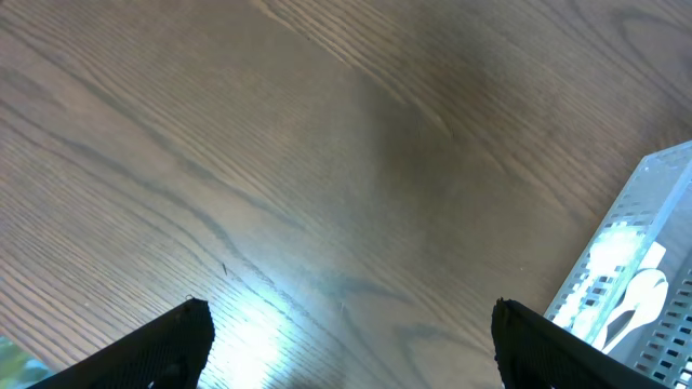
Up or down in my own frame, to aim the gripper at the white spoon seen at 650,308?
Down
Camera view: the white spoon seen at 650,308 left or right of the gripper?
Right
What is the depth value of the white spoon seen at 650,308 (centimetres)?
37.6cm
